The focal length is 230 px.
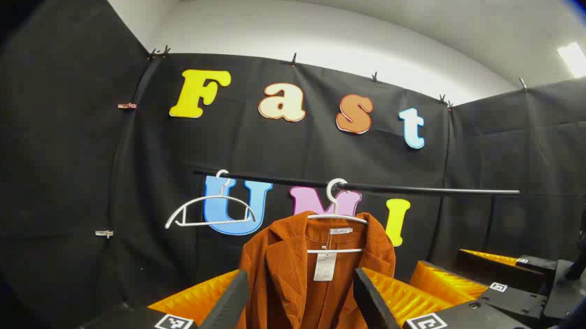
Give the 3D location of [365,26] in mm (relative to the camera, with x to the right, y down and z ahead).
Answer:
(709, -1578, 1739)

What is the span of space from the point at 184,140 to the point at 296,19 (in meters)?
1.693

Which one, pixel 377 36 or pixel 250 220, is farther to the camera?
pixel 377 36

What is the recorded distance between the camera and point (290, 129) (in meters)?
1.081

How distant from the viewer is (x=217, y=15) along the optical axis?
1.650 metres

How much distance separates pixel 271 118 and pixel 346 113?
0.389 metres

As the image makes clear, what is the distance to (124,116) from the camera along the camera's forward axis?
0.940m

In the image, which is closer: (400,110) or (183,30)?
(400,110)

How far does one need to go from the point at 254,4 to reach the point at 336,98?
1.716 metres

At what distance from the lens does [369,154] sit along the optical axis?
1.065 m

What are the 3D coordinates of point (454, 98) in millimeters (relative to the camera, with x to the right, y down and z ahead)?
(1124, -533, 1191)

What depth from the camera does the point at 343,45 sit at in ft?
5.476

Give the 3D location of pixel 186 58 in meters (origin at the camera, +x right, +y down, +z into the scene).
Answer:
(-0.659, -0.739, 1.111)

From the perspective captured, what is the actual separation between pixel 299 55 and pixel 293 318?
144.2cm

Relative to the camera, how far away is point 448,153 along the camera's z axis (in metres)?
1.062

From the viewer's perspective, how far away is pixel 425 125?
3.572 feet

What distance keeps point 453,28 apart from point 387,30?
2.613 ft

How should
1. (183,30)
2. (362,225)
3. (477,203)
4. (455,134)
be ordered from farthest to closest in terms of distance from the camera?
(183,30) → (455,134) → (477,203) → (362,225)

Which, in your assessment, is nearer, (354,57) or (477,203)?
(477,203)

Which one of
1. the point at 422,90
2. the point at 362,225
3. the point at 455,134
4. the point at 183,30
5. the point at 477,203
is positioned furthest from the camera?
the point at 183,30

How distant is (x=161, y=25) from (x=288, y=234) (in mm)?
2596

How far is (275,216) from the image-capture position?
0.986m

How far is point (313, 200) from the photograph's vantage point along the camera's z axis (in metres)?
0.995
